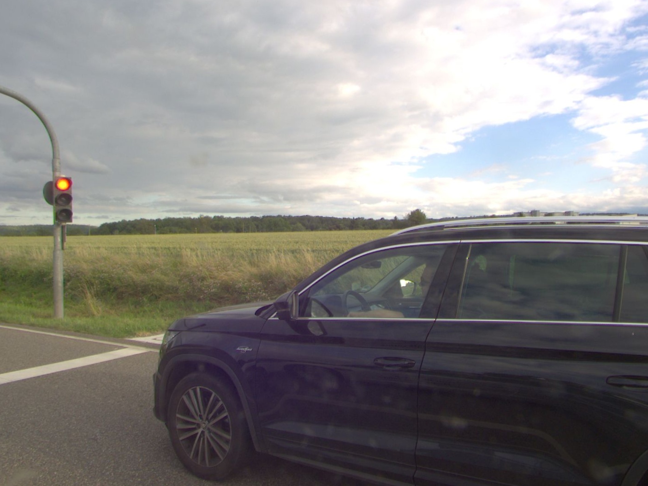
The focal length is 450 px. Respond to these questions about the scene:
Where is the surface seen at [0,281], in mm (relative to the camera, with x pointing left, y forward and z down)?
(14122, 19204, 1595)

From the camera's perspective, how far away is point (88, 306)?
1440 centimetres

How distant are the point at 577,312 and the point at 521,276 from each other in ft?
1.00

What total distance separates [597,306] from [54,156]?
12.4 m

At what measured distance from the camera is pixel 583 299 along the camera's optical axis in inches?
85.2

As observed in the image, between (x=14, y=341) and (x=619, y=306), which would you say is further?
(x=14, y=341)

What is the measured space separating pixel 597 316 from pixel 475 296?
1.78ft

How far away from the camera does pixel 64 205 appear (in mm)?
11120

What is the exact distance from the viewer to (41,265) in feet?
58.2

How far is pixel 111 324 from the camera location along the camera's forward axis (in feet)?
29.8

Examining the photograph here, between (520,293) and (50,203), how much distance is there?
473 inches

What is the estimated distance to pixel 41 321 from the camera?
9.88 metres

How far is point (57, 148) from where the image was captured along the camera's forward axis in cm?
1134

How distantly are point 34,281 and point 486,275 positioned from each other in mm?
19869

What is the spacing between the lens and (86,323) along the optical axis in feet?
30.7

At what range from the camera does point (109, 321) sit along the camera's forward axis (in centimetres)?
973

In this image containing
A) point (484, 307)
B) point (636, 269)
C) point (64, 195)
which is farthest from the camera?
point (64, 195)

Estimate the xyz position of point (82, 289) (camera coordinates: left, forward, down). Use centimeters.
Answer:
(853, 1568, 160)

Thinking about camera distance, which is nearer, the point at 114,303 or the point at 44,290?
the point at 114,303

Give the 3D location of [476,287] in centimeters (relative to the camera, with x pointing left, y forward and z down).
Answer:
(-80, 239, 22)

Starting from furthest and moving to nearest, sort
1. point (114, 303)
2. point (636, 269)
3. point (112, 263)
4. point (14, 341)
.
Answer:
1. point (112, 263)
2. point (114, 303)
3. point (14, 341)
4. point (636, 269)

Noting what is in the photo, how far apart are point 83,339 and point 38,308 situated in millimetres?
6497

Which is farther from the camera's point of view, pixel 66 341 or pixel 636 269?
pixel 66 341
